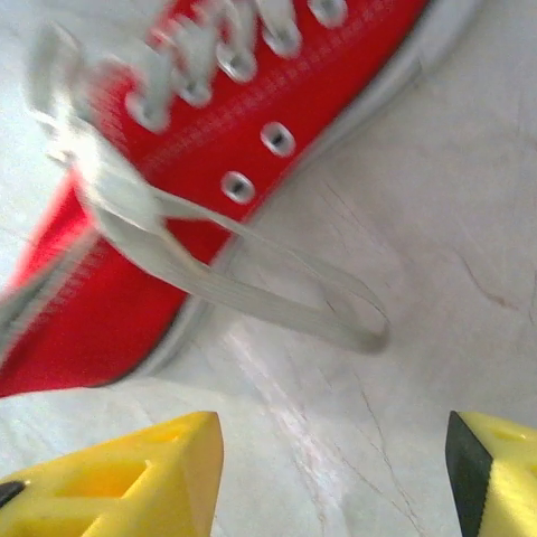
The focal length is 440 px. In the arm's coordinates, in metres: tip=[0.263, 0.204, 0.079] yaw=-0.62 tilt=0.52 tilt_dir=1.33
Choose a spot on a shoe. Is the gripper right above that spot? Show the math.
Shoe: pixel (237, 90)
Where the gripper would land: (375, 368)
Offset right in the image ~ -0.034 m
Offset up in the image ~ 0.089 m
Image right, in the arm's axes = (cos(yaw), sin(yaw)) = (cos(-0.62), sin(-0.62)) = (0.814, -0.581)
Image up, in the arm's axes = (-sin(yaw), cos(yaw)) = (0.581, 0.814)
Move = offset right * image right + offset up * image up = -0.034 * (0.814, -0.581) + 0.089 * (0.581, 0.814) = (0.024, 0.092) m
Target = tip + move = (0.263, 0.204) + (0.024, 0.092) = (0.287, 0.296) m
Length of the move = sqrt(0.024**2 + 0.092**2) = 0.095 m
Lined up (within 0.02 m)? 0.095 >= 0.02, so no
